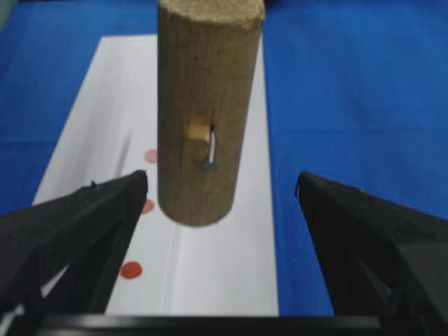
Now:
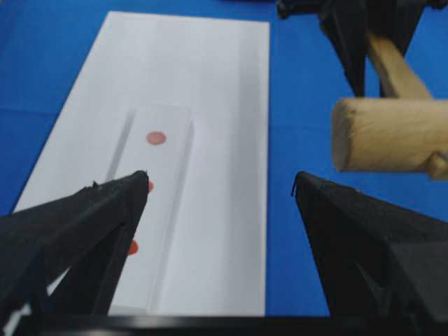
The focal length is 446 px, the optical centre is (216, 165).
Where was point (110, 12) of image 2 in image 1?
[103, 38]
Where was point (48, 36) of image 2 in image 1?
[44, 67]
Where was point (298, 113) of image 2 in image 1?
[298, 117]
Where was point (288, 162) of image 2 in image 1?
[291, 167]
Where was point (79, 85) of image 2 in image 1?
[76, 112]
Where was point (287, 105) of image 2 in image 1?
[286, 110]
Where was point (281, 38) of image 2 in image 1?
[275, 44]
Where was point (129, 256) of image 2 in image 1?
[132, 278]
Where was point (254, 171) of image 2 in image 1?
[257, 180]
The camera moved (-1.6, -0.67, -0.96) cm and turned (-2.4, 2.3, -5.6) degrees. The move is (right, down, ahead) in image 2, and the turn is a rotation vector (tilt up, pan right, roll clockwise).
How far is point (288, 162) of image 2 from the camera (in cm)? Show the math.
Same point in image 1: (291, 167)
Lens distortion: small
Without the rotation = (291, 167) rotated by (2.4, -2.3, 5.6) degrees = (273, 155)
Shift in x = 273 − 288 = -15 px
Pixels from centre = 273 − 216 = 57 px
Depth = (focal length × move right − pixels from centre × move ahead) / shift = (446 × (-1.6) − 57 × (-0.96)) / (-15) = (-713.6 − (-54.72)) / (-15) = -658.88 / (-15) = 43.9 cm
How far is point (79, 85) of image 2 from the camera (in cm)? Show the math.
Same point in image 1: (76, 112)
Lens distortion: small
Without the rotation = (76, 112) rotated by (2.4, -2.3, 5.6) degrees = (62, 78)
Shift in x = 62 − 79 = -17 px
Pixels from centre = 62 − 216 = -154 px
Depth = (focal length × move right − pixels from centre × move ahead) / shift = (446 × (-1.6) − (-154) × (-0.96)) / (-17) = (-713.6 − 147.84) / (-17) = -861.44 / (-17) = 50.7 cm
